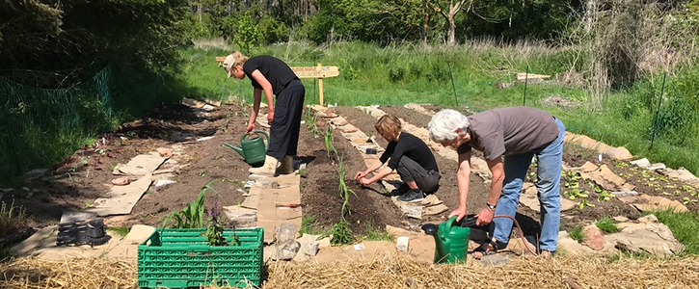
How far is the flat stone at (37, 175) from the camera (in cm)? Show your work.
Edges: (24, 176), (48, 170)
Physical size ≈ 26.3 cm
Size in pixels = √((48 - 24)² + (176 - 170)²) = 25 px
Focal length ≈ 570 px
Depth = focal length · physical size / size in pixels = 570 · 26.3 / 25 = 599.6 cm
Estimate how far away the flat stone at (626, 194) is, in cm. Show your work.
Edges: (612, 194), (638, 193)
Physical size ≈ 26.4 cm
Size in pixels = √((638 - 612)² + (194 - 193)²) = 26 px
Depth = focal length · physical size / size in pixels = 570 · 26.4 / 26 = 578.8 cm
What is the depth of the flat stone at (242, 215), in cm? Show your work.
Edges: (223, 211), (257, 211)
Physical size ≈ 28.4 cm
Size in pixels = 257 - 223 = 34 px
Depth = focal length · physical size / size in pixels = 570 · 28.4 / 34 = 476.1 cm
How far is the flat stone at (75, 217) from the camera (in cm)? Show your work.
Edges: (60, 218), (97, 214)
Physical size ≈ 30.4 cm
Size in pixels = √((97 - 60)² + (218 - 214)²) = 37 px
Depth = focal length · physical size / size in pixels = 570 · 30.4 / 37 = 468.3 cm
